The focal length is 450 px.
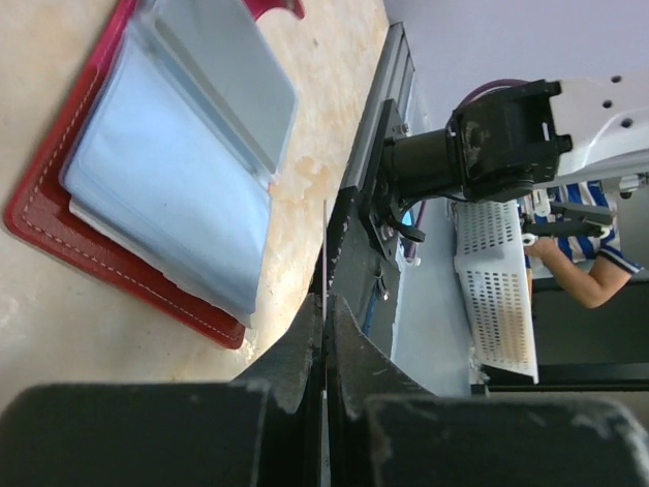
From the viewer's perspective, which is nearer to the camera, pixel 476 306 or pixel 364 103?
pixel 364 103

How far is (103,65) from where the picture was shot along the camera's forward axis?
141mm

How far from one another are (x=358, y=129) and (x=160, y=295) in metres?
0.29

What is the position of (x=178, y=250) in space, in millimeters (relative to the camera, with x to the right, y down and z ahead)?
(-51, 3, 155)

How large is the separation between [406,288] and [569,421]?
0.43m

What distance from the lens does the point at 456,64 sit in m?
0.67

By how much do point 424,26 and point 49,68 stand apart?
2.019 ft

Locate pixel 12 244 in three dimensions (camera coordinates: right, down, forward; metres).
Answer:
(-0.079, 0.000, 0.112)

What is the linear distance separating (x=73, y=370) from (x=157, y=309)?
1.39 inches

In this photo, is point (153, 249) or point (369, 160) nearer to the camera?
point (153, 249)

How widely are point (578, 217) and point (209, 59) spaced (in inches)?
55.48

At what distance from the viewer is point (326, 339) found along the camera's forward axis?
4.01 inches

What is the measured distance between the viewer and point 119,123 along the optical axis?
0.14 metres

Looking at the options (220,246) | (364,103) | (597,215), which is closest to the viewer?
(220,246)

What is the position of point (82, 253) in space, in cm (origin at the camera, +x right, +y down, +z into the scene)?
(-6.9, 0.3, 12.7)

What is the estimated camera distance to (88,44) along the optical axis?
141mm

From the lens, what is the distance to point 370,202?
362 mm

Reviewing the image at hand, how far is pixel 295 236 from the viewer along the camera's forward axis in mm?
256

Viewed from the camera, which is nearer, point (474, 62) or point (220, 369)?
point (220, 369)

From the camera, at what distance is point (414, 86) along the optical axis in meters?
0.65

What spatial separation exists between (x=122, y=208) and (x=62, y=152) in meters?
0.02

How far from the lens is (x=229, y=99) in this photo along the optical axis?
18.9 centimetres

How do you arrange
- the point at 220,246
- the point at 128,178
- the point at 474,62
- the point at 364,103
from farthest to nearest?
the point at 474,62
the point at 364,103
the point at 220,246
the point at 128,178
